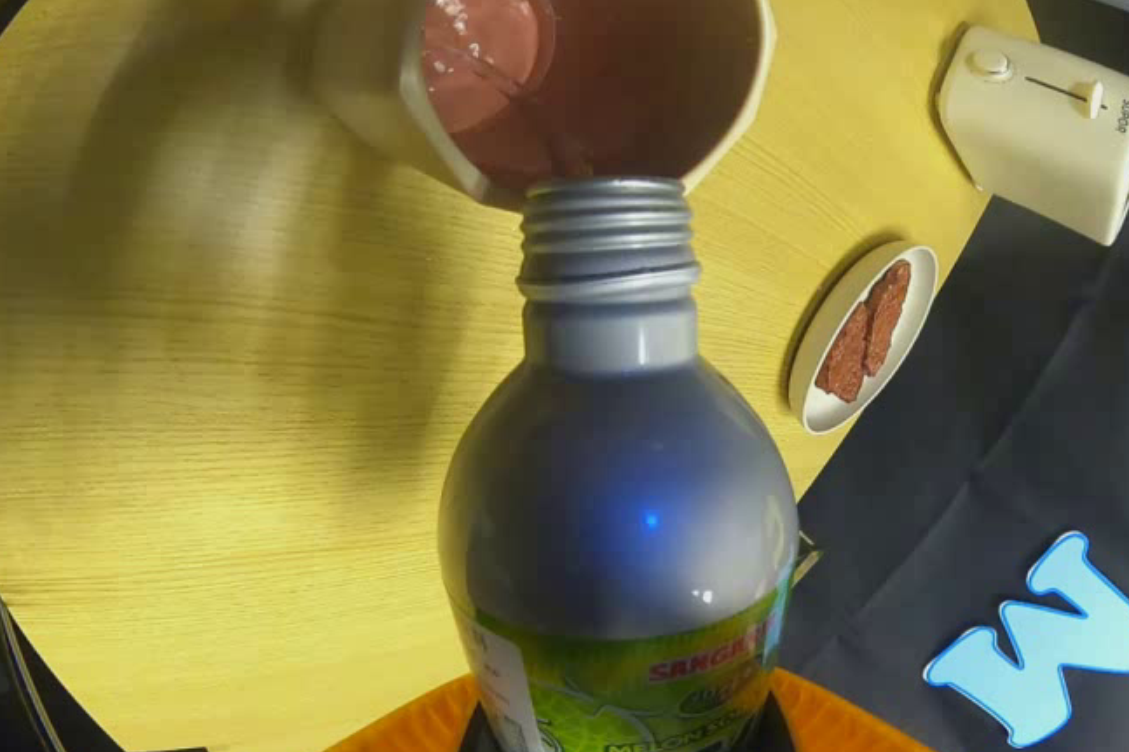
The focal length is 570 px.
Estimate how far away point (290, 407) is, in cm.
20.2
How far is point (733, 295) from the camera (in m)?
0.346
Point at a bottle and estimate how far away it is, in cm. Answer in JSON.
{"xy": [616, 536], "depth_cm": 7.6}
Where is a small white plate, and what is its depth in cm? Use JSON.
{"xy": [850, 288], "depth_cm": 38.0}
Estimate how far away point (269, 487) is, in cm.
21.5
